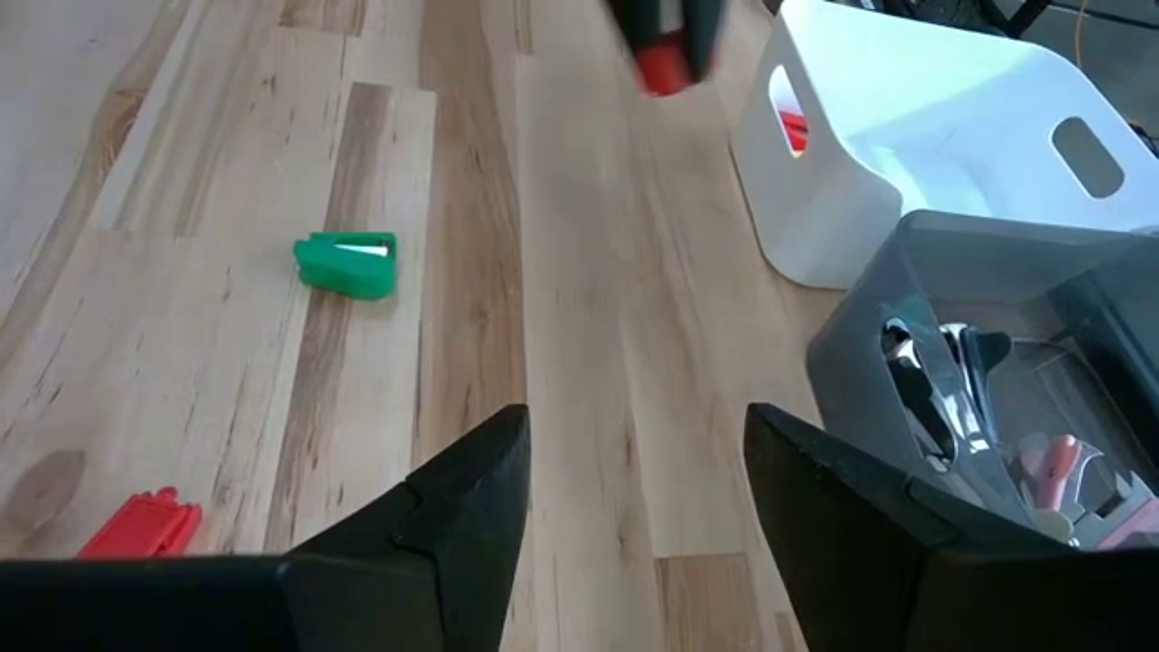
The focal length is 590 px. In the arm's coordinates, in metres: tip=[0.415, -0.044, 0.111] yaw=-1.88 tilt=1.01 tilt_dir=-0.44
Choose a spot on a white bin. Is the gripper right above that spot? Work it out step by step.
White bin: pixel (964, 125)
Spot straight below the gripper: (552, 577)
Offset right in the picture ~ 0.254 m
Offset up in the picture ~ 0.283 m
Picture right, in the arm's axes = (cos(yaw), sin(yaw)) = (cos(-1.88), sin(-1.88)) = (-0.304, -0.953)
Picture up, in the arm's axes = (-sin(yaw), cos(yaw)) = (0.953, -0.304)
Move = offset right * picture right + offset up * picture up = 0.254 * (-0.304, -0.953) + 0.283 * (0.953, -0.304) = (0.192, -0.328) m
Target = tip + move = (0.415, -0.044) + (0.192, -0.328) = (0.607, -0.372) m
Distance to move = sqrt(0.192**2 + (-0.328)**2) = 0.380 m
Lined up (within 0.02 m)? 0.380 >= 0.02, so no
